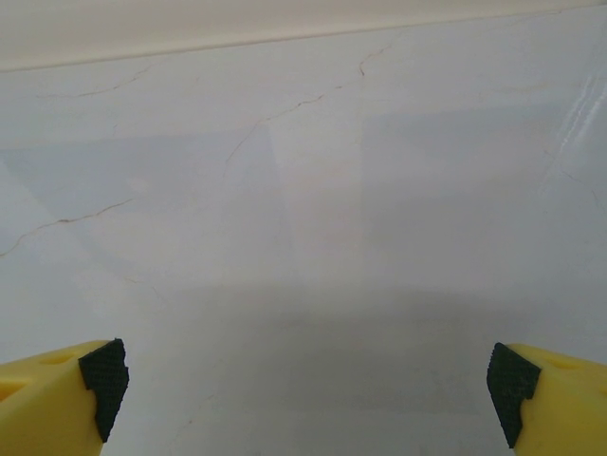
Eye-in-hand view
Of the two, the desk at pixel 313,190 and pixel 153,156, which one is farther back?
pixel 153,156

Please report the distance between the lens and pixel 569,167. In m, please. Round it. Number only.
0.22

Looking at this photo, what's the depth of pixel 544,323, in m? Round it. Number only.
0.16

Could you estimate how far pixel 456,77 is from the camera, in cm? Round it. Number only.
30

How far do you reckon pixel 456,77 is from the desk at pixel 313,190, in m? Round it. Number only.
0.16

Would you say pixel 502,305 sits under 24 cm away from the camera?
Yes.

